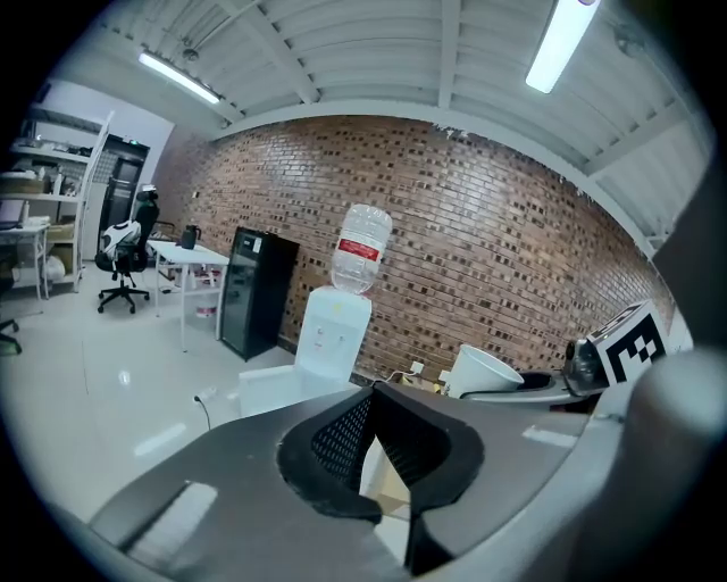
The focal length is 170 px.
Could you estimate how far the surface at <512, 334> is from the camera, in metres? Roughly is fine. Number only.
1.05
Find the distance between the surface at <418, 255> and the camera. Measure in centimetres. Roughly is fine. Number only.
118
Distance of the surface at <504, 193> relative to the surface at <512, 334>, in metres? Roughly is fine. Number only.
1.07
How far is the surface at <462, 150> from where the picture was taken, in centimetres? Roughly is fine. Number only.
100
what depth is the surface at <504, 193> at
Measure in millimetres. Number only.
971
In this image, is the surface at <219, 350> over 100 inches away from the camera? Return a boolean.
false
